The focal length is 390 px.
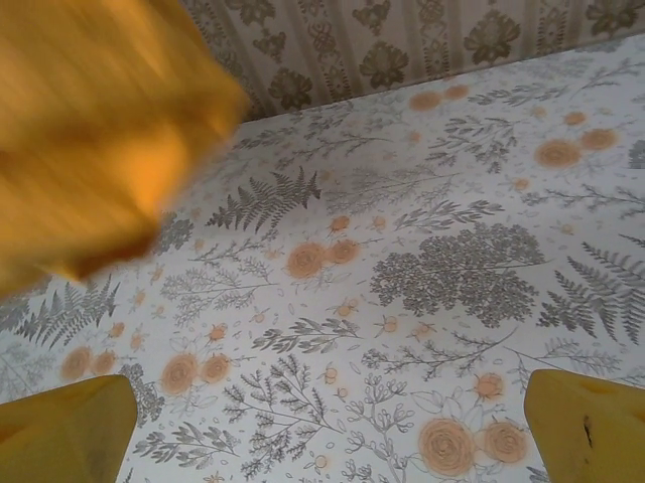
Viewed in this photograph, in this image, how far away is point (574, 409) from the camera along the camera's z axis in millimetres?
77

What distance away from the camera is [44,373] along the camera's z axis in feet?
1.483

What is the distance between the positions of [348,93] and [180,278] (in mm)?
357

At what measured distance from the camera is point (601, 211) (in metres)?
0.350

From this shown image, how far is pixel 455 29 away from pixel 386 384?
0.444 meters

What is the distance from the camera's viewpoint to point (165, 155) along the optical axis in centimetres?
14.1

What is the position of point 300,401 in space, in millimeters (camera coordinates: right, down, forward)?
(-21, 139, 340)

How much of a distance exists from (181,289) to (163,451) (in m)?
0.172

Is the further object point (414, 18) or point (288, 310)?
point (414, 18)

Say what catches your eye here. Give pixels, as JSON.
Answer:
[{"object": "t-shirt", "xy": [91, 131]}]

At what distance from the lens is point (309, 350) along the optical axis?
1.194ft

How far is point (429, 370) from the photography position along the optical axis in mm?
320

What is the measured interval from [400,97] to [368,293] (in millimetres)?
296

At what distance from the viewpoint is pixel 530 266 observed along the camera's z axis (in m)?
0.342

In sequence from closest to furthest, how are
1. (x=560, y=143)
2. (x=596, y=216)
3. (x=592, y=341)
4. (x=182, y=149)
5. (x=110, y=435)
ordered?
(x=110, y=435), (x=182, y=149), (x=592, y=341), (x=596, y=216), (x=560, y=143)

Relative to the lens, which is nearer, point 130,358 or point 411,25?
point 130,358

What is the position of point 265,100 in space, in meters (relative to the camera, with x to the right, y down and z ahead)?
(-0.093, -0.219, 0.609)

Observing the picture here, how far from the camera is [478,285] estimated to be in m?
0.348
